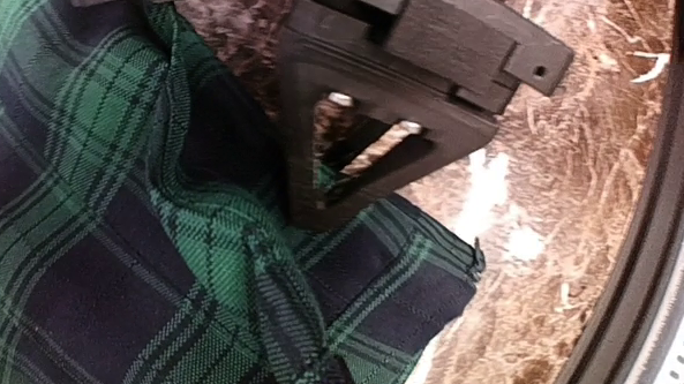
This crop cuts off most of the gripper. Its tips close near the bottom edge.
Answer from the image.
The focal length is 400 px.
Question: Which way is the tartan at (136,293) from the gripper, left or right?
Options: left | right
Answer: left

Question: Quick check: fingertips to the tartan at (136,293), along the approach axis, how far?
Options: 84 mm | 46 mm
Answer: 46 mm

